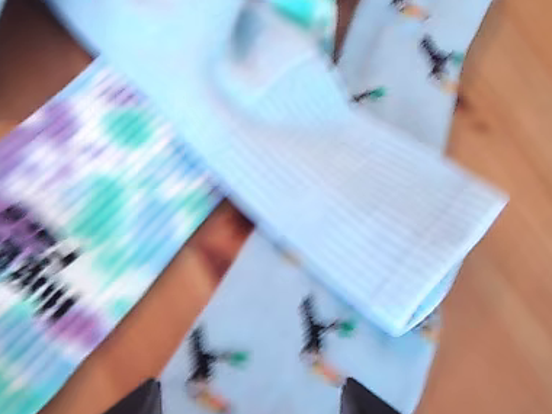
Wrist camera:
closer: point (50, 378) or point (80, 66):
point (50, 378)
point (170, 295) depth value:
229 mm
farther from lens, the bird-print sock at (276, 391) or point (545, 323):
point (545, 323)
